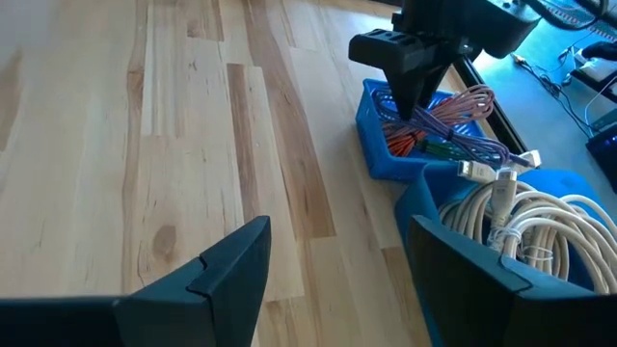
Query: I want to know how far the spot at (28,104) is from the spot at (189,95). Give it in centimetres. Format: JSON
Result: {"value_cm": 13.5}
Query: Checking: how far is the spot at (28,104) from my camera right now, in centimetres? Format: JSON
Result: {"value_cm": 27.2}
Query: From this vantage point, how far off is the spot at (572,71), in centimetres? Format: JSON
Result: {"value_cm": 289.8}
Query: So how far away from us is the spot at (557,204) in this picture, in centimetres? Format: JSON
Result: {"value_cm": 29.9}
